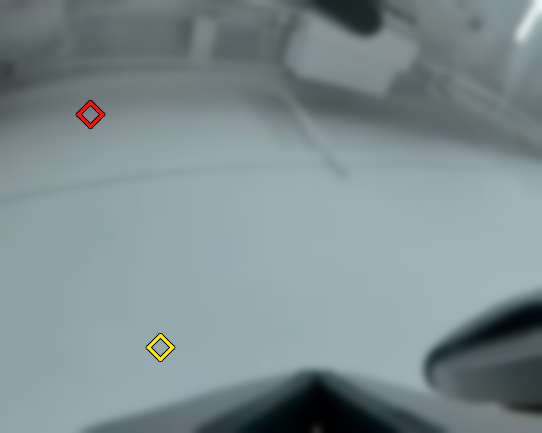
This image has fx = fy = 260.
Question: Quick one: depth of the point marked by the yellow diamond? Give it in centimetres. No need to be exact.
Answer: Depth: 62 centimetres.

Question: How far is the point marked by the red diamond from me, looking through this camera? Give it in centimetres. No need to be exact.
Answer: Estimated at 121 centimetres.

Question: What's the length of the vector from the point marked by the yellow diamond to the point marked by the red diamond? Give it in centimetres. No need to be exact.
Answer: I'd say 122 centimetres.

